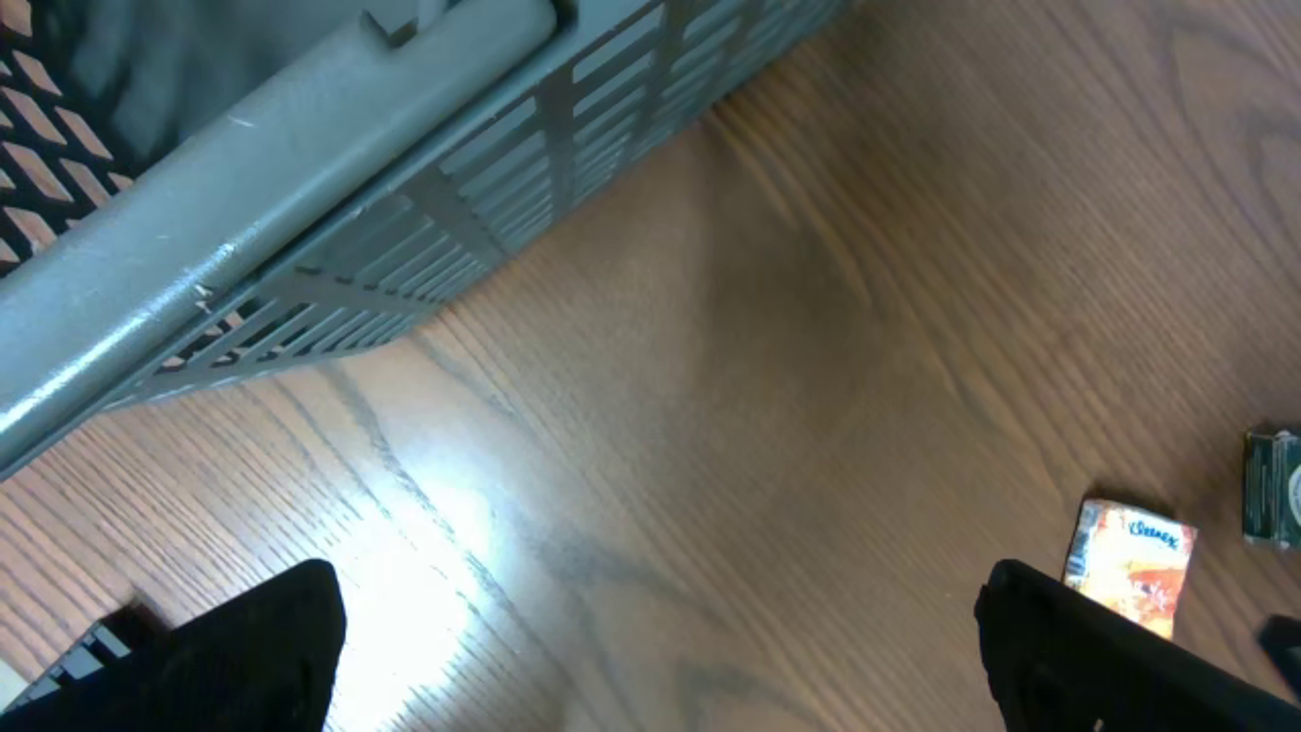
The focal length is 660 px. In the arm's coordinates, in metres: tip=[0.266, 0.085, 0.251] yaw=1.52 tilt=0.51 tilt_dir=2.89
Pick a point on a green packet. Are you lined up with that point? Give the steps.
Green packet: at (1271, 454)
Where the gripper would land: (598, 451)
Gap right in the image ~ 0.378 m
Gap up in the image ~ 0.000 m
Image right, in the arm's axes = (cos(yaw), sin(yaw)) = (cos(1.52), sin(1.52)) = (0.051, 0.999)
Image up, in the arm's axes = (-sin(yaw), cos(yaw)) = (-0.999, 0.051)
Move = gap right * image right + gap up * image up = 0.378 * (0.051, 0.999) + 0.000 * (-0.999, 0.051) = (0.019, 0.378) m
New position = tip + move = (0.266, 0.085) + (0.019, 0.378) = (0.285, 0.463) m
Distance to move = sqrt(0.019**2 + 0.378**2) = 0.378 m
Lined up (within 0.02 m)? 0.378 >= 0.02, so no
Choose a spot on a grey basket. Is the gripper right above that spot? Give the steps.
Grey basket: at (391, 159)
Where the gripper would land: (598, 451)
Gap right in the image ~ -0.046 m
Gap up in the image ~ 0.073 m
Image right, in the arm's axes = (cos(yaw), sin(yaw)) = (cos(1.52), sin(1.52)) = (0.051, 0.999)
Image up, in the arm's axes = (-sin(yaw), cos(yaw)) = (-0.999, 0.051)
Move = gap right * image right + gap up * image up = -0.046 * (0.051, 0.999) + 0.073 * (-0.999, 0.051) = (-0.075, -0.042) m
New position = tip + move = (0.266, 0.085) + (-0.075, -0.042) = (0.191, 0.043) m
Distance to move = sqrt((-0.075)**2 + (-0.042)**2) = 0.086 m
Lined up (within 0.02 m)? 0.086 >= 0.02, so no
